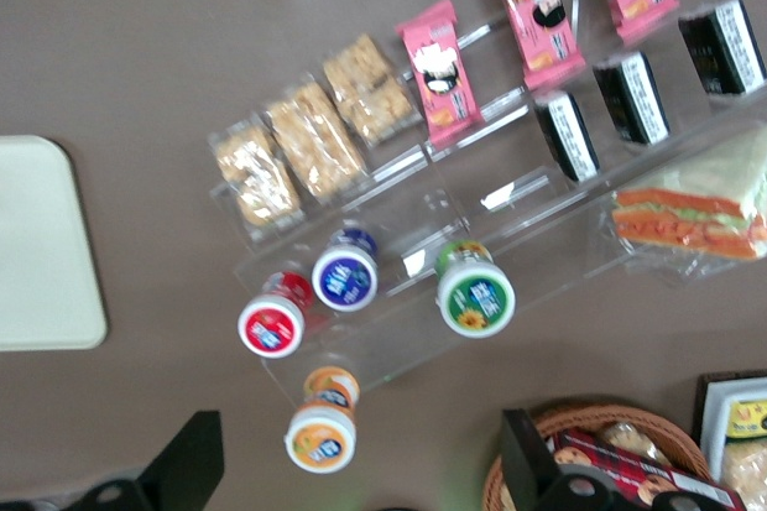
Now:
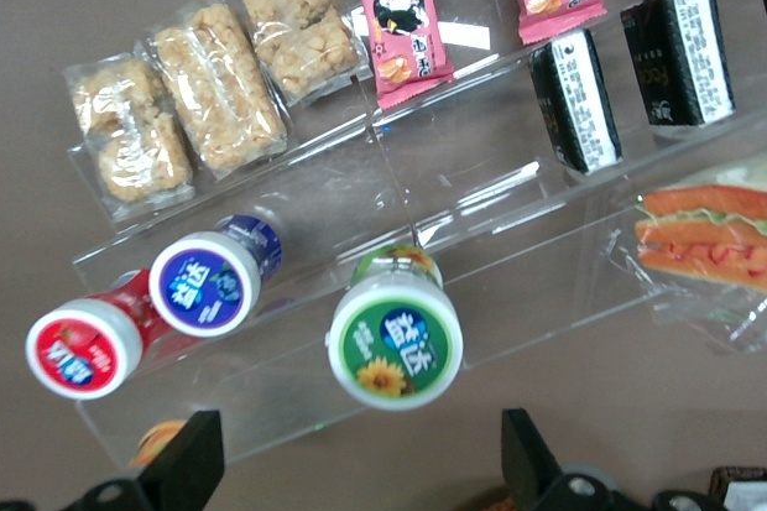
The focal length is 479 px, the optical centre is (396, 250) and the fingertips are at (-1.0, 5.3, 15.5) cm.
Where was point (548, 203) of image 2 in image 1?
[557, 201]
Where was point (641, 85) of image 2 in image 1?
[611, 114]
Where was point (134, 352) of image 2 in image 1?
[301, 325]
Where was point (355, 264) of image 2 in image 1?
[434, 254]
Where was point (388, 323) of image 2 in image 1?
[472, 288]
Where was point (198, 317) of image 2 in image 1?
[344, 299]
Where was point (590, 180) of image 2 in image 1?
[582, 186]
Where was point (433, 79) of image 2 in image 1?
[467, 120]
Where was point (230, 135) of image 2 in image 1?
[328, 172]
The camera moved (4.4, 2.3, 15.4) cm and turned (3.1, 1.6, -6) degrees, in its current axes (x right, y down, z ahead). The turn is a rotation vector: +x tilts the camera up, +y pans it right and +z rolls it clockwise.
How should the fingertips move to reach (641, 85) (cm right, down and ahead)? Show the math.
Match in image 1: (611, 114)
Lens distortion: small
With the camera's turn undone = (611, 114) rotated by (-3.1, -1.6, 6) degrees = (604, 165)
Disparity in y = 165 - 85 = 80 px
Pixels from centre = 165 - 250 = -85 px
Depth = (focal length * move down - pixels from centre * move ahead) / disparity = (479 * 2.3 - (-85) * 15.4) / 80 = (1101.7 - (-1309)) / 80 = 2410.7 / 80 = 30.1 cm
Right of the camera ~ 15.6 cm
Down from the camera ~ -10.5 cm
From the fingertips = (right, down, depth) - fingertips = (15.6, -10.5, 30.1) - (-1.0, 5.3, 15.5) = (16.6, -15.8, 14.6) cm
If I closed now, would that point be between the fingertips? no
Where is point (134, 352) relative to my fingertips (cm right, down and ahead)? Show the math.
Match in image 1: (301, 325)
Lens distortion: small
With the camera's turn undone = (301, 325) rotated by (-3.1, -1.6, 6) degrees = (277, 341)
Disparity in x = 277 - 134 = 143 px
Pixels from centre = 277 - 396 = -119 px
Depth = (focal length * move right - pixels from centre * move ahead) / disparity = (479 * 4.4 - (-119) * 15.4) / 143 = (2107.6 - (-1832.6)) / 143 = 3940.2 / 143 = 27.6 cm
Right of the camera ~ -15.3 cm
Down from the camera ~ 5.9 cm
From the fingertips = (right, down, depth) - fingertips = (-15.3, 5.9, 27.6) - (-1.0, 5.3, 15.5) = (-14.3, 0.6, 12.1) cm
If I closed now, would that point be between the fingertips? no
